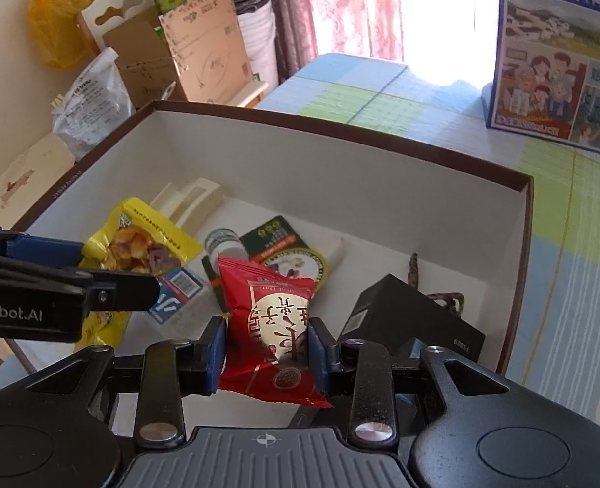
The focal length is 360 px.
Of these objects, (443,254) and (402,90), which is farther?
(402,90)

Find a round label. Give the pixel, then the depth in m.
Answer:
(296, 262), 0.304 m

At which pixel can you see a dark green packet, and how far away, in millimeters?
[274,235], 336 millimeters

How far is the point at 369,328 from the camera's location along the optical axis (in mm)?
194

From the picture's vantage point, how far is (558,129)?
0.365 metres

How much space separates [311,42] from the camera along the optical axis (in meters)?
1.404

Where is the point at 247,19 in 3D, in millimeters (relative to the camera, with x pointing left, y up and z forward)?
(178, 834, 1175)

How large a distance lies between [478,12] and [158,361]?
1.596 m

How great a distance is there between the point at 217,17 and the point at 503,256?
3.853 ft

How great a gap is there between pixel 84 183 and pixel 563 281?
443mm

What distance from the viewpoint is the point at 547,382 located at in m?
0.220

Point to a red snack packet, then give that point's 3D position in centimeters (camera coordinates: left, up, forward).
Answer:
(267,316), at (1.2, -2.6, 13.0)

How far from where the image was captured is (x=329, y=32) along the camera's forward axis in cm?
136.9

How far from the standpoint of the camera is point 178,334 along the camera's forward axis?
276 mm

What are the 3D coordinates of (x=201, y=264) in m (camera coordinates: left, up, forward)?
(0.092, -0.020, 0.335)

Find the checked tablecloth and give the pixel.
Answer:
[586, 242]

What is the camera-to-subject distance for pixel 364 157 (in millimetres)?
256

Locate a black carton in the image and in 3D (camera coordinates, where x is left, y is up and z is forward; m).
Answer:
(409, 321), at (-0.063, -0.043, 0.199)

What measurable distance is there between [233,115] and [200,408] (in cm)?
23.6

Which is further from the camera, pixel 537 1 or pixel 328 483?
pixel 537 1

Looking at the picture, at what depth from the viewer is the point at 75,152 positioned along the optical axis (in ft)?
2.965

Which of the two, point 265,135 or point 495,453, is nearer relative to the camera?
point 495,453
